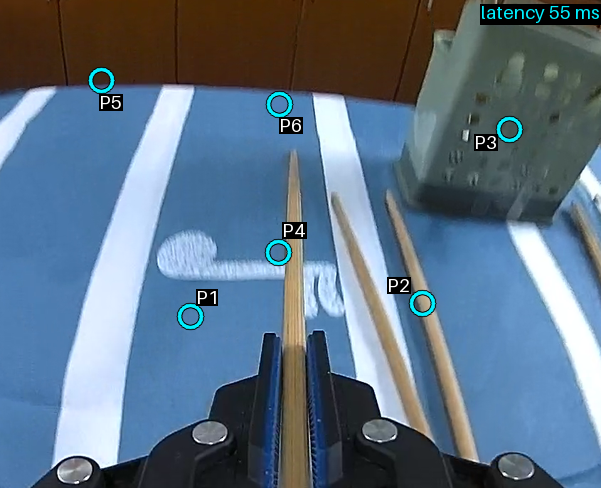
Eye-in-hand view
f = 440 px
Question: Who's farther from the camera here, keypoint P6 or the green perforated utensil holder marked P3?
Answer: The more distant is keypoint P6.

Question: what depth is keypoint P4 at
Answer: Approximately 24.4 cm.

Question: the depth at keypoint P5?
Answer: About 127.3 cm from the camera.

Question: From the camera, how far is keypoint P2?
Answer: 22.7 cm or so.

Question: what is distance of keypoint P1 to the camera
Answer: That's 20.6 cm.

